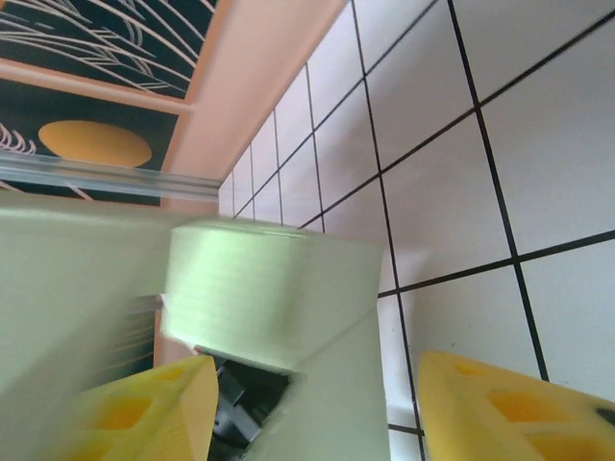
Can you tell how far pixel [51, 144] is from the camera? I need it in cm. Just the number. 66.6
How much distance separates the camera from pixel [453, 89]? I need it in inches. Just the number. 10.2
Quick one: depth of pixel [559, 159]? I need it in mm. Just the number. 194
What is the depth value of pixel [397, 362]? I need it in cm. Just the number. 29.0
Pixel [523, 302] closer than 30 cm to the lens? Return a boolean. true
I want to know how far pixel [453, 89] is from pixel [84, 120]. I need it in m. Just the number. 0.584
